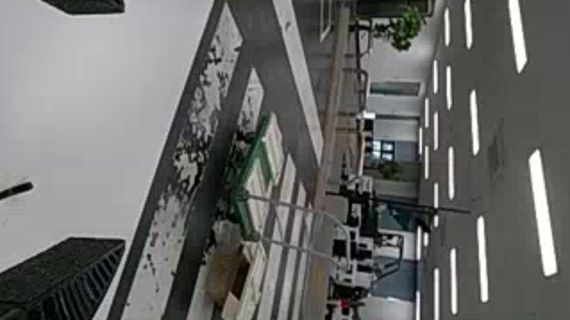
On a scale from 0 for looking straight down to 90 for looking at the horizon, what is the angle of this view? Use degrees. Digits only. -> 76
